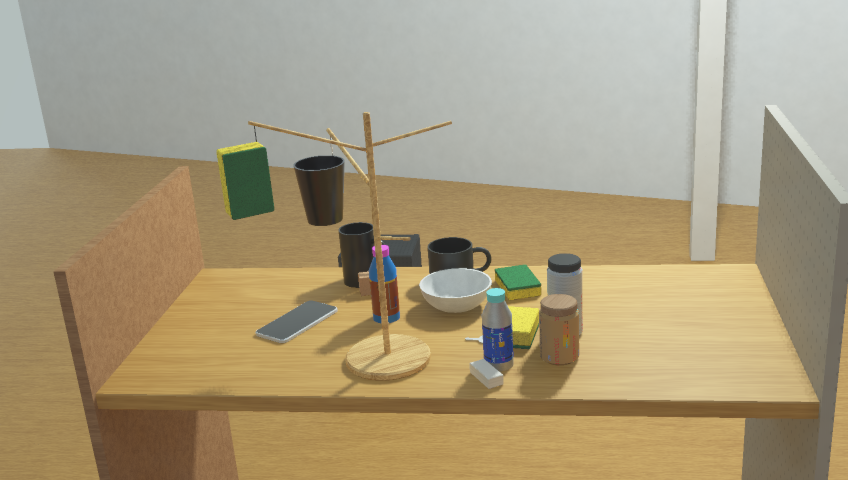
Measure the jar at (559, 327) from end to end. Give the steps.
Actual span ≈ 11.7 cm
Edge pixels: (559, 294), (559, 365)
Apparent span = 365 - 294 = 71 px
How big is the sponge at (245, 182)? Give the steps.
Actual span ≈ 10.5 cm
Edge pixels: (240, 145), (251, 215)
Apparent span = √((251 - 240)² + (215 - 145)²) = 71 px
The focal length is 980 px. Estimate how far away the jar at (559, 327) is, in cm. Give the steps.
Distance from the camera = focal length · actual span / apparent span = 980 · 11.7 / 71 = 161.5 cm
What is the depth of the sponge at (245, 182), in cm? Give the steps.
Distance from the camera = focal length · actual span / apparent span = 980 · 10.5 / 71 = 144.9 cm
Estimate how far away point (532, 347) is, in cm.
169.4
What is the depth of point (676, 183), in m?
4.91
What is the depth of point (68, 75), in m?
6.42
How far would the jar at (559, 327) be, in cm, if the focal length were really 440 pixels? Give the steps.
Distance from the camera = focal length · actual span / apparent span = 440 · 11.7 / 71 = 72.5 cm
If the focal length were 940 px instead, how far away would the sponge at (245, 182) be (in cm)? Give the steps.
Distance from the camera = focal length · actual span / apparent span = 940 · 10.5 / 71 = 139.0 cm
